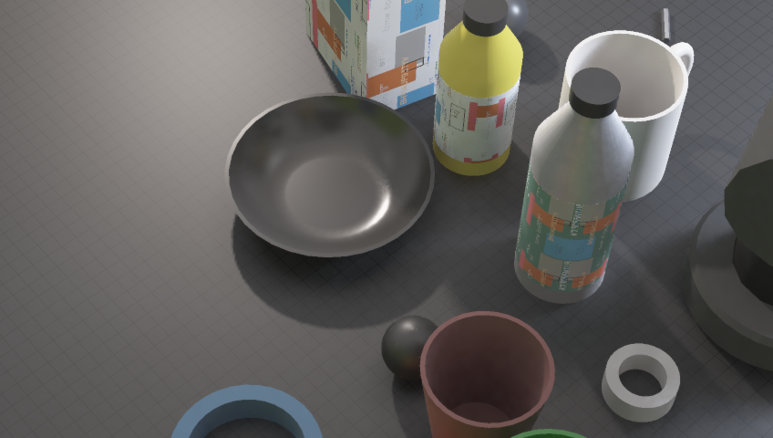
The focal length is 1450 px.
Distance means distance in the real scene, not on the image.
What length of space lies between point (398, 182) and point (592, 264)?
16.4cm

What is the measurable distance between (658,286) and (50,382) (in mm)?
423

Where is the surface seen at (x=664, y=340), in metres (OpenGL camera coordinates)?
(0.190, -0.083, -0.990)

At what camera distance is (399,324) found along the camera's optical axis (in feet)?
3.11

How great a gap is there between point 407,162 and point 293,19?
0.18 meters

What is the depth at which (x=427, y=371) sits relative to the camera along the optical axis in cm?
87.9

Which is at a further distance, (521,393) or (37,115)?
(37,115)

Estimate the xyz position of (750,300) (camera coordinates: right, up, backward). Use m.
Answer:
(0.244, -0.055, -0.969)

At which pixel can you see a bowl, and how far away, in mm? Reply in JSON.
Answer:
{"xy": [329, 174], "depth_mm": 1065}

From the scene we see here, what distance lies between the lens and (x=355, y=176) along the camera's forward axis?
1.06 meters

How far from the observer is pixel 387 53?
105.3cm

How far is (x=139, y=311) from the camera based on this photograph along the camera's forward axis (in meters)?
0.99

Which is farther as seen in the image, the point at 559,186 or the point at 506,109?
the point at 506,109

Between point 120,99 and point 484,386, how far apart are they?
37.5 cm

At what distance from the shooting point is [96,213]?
1044 mm

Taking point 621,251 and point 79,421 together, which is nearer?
point 79,421

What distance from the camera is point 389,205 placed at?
3.435ft

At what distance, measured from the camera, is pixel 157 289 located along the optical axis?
3.302ft
